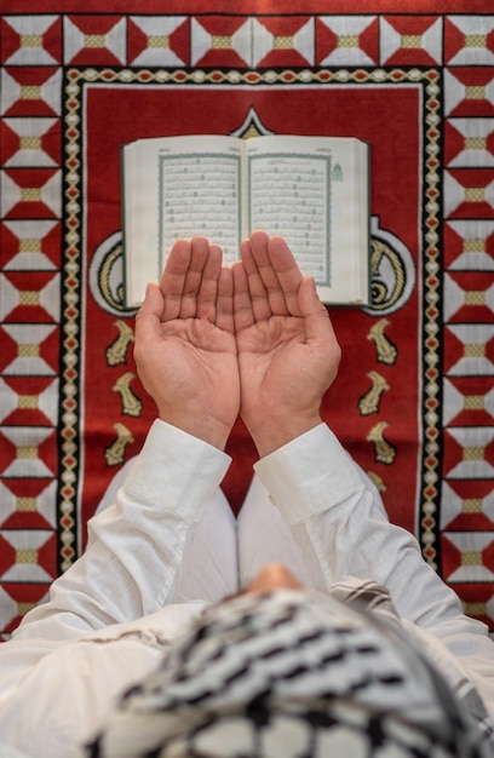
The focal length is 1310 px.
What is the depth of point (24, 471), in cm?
174.0
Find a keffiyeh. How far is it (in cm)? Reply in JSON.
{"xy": [288, 692], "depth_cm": 91.5}
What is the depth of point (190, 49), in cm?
172.5
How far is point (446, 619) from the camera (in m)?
1.441
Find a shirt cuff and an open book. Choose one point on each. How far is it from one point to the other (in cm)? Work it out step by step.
Shirt cuff: at (309, 475), depth ~ 143.3 cm
Open book: at (250, 202), depth ~ 167.6 cm
Gap in the image plane ~ 33.7 cm
Depth gap = 167.6 - 143.3 = 24.3 cm
Distance = sqrt(gap in the image plane**2 + depth gap**2) = sqrt(33.7**2 + 24.3**2) = 41.5 cm
